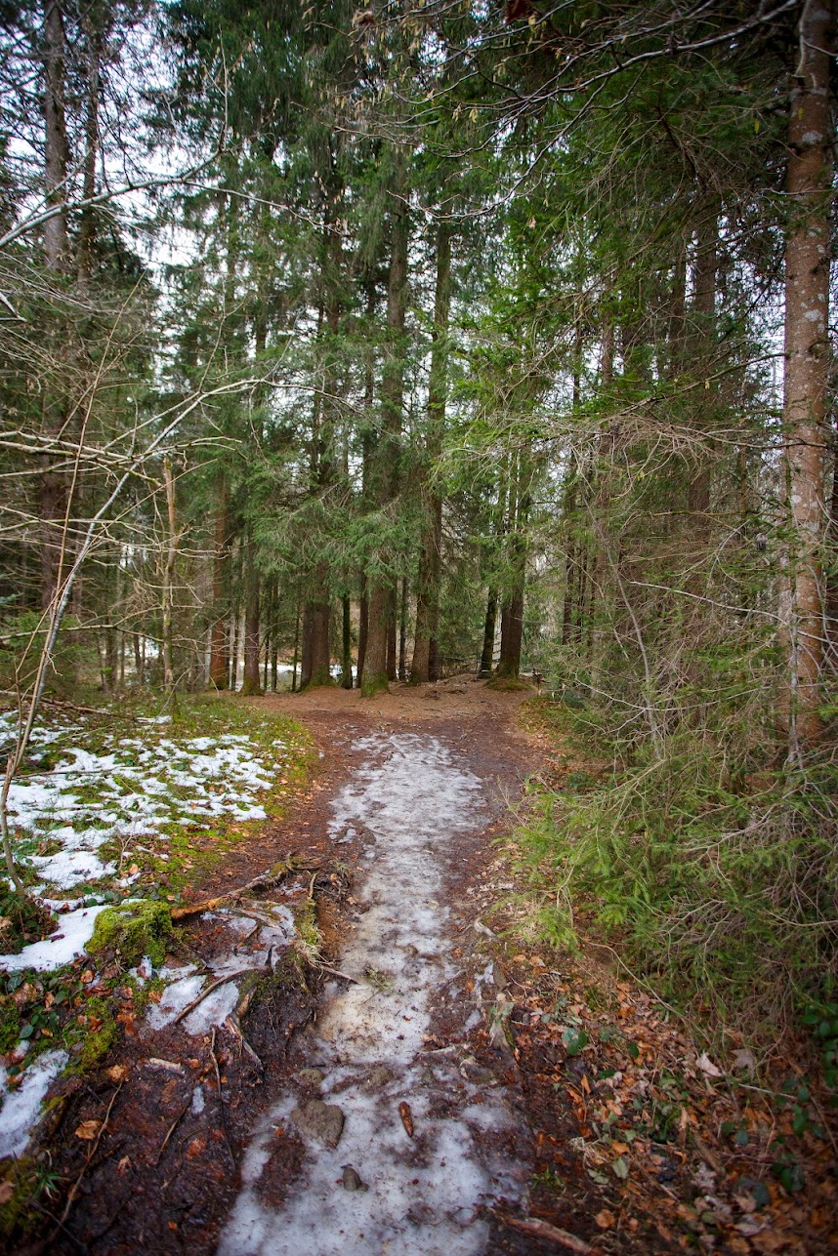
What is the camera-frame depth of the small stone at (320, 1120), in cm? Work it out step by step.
Edges: (291, 1112), (342, 1130)
True size across the line of sight ≈ 24.2 cm
Size in pixels = √((342 - 291)² + (1130 - 1112)²) = 54 px
Focal length ≈ 520 px
Distance = focal length × true size / size in pixels = 520 × 24.2 / 54 = 233.0 cm
